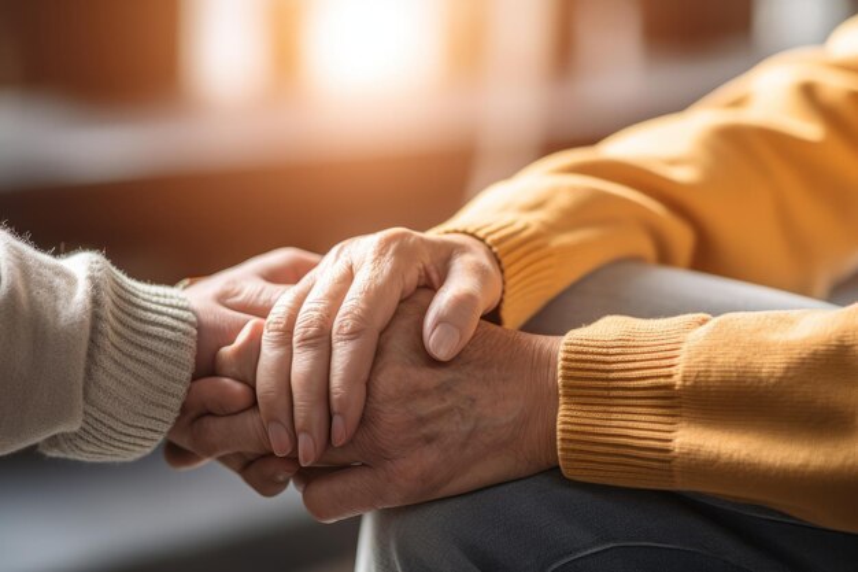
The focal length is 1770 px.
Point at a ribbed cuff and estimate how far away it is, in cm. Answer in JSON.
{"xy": [130, 368], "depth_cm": 83.8}
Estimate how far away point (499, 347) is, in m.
0.847
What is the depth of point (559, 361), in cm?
81.0
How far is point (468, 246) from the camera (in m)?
0.890
